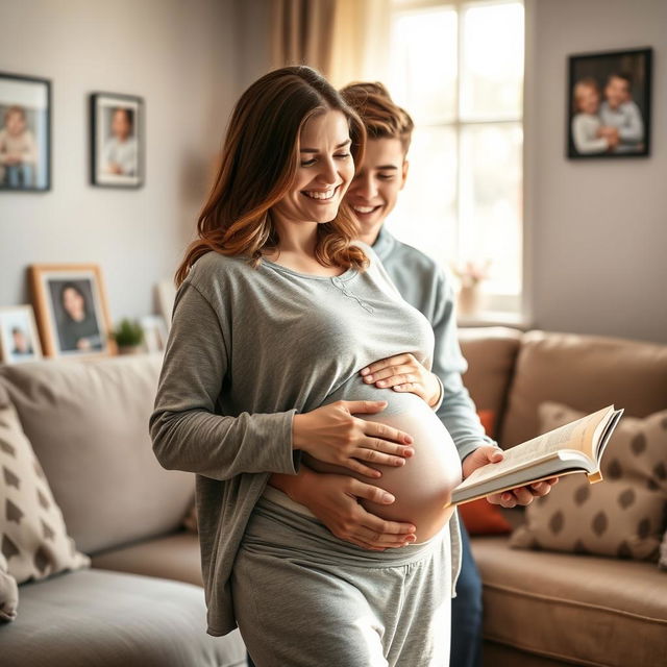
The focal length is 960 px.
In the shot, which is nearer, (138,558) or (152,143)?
(138,558)

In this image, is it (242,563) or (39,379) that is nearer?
(242,563)

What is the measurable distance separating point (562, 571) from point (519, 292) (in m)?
1.85

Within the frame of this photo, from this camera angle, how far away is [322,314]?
1373mm

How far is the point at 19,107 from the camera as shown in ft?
11.9

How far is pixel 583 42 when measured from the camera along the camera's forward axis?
374cm

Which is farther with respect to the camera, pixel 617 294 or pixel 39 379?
pixel 617 294

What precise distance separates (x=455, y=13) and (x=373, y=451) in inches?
129

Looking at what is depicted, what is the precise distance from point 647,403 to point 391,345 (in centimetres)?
171

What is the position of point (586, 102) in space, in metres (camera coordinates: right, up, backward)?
(0.99, 0.90, -3.74)

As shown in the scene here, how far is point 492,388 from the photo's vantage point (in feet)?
10.6

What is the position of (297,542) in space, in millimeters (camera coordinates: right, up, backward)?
(-51, -298, -1362)

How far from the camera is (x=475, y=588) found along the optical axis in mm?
2363

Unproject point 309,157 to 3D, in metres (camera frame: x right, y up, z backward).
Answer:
(-0.04, 0.26, -1.41)

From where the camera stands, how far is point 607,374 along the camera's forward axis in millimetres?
3014

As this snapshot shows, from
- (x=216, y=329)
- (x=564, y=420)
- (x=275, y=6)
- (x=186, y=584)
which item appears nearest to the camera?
(x=216, y=329)

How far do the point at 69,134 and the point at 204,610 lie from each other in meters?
2.35

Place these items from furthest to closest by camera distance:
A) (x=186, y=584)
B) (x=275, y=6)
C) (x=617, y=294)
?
(x=275, y=6), (x=617, y=294), (x=186, y=584)

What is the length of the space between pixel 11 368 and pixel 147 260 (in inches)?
67.8

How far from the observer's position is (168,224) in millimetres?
4355

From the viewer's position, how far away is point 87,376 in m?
2.72

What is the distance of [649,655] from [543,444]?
119 centimetres

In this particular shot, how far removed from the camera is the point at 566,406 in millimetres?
3033
